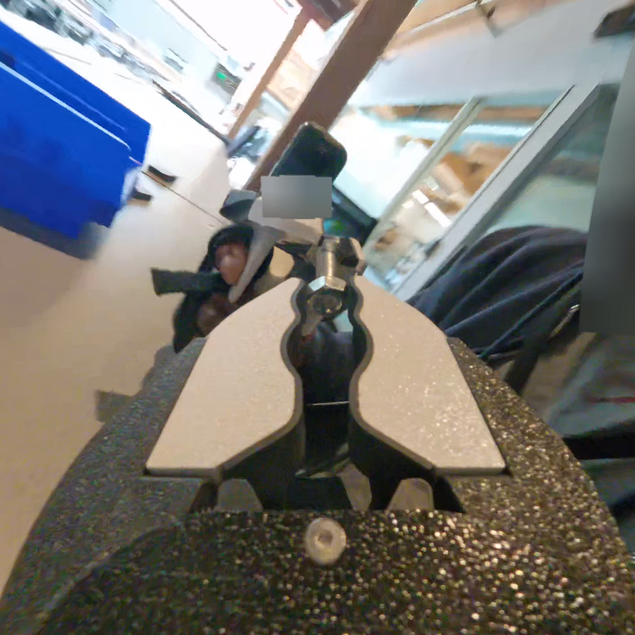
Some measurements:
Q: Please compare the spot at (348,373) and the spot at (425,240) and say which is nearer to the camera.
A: the spot at (348,373)
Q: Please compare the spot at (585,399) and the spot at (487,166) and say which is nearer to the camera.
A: the spot at (585,399)
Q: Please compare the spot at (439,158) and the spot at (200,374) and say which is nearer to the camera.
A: the spot at (200,374)
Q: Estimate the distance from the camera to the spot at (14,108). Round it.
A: roughly 0.25 m
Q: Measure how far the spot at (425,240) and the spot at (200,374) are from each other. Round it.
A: roughly 3.50 m
